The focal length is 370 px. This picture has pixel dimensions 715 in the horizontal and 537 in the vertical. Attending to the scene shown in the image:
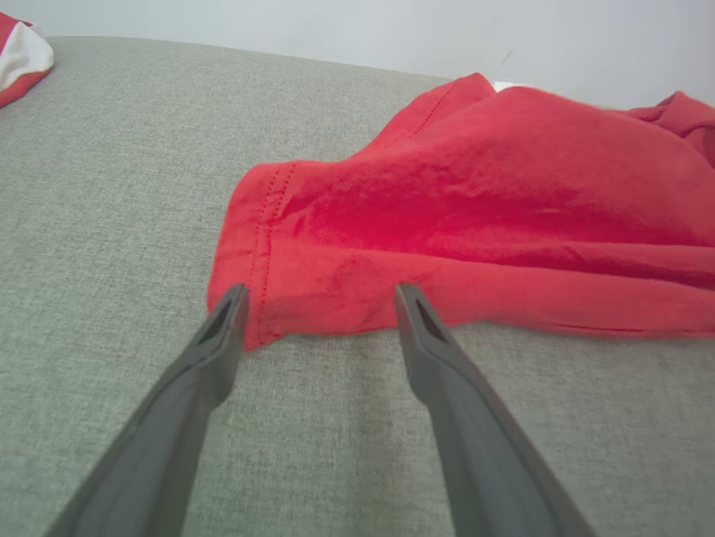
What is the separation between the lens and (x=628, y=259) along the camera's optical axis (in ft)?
0.534

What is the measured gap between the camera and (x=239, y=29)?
0.482 m

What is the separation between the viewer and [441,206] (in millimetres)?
157

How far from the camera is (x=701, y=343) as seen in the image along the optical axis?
16.7 centimetres

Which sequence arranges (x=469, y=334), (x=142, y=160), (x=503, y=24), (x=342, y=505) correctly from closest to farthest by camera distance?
(x=342, y=505) → (x=469, y=334) → (x=142, y=160) → (x=503, y=24)

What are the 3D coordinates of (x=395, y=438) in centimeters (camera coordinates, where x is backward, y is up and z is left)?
(-11.9, -5.6, -1.3)

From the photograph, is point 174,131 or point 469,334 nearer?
point 469,334

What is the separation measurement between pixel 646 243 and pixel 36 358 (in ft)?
0.843

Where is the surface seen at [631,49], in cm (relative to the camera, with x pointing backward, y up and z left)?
(-53.7, 30.7, -38.3)

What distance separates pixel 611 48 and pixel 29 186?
690 mm

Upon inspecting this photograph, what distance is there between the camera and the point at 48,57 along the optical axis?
24.8cm

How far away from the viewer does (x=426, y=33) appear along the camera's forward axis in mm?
510

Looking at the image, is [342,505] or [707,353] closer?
[342,505]

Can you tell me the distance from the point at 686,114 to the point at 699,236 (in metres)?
0.089

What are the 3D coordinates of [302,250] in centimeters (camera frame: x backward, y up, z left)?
(-13.8, 0.7, 2.1)

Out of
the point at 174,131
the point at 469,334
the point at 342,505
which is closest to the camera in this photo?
the point at 342,505

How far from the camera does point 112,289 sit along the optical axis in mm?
131

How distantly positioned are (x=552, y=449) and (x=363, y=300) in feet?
0.270

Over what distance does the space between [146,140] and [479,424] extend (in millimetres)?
217

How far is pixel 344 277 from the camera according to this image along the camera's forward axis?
0.133m

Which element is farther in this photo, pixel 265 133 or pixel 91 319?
pixel 265 133

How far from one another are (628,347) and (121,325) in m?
0.204

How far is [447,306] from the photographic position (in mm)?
141
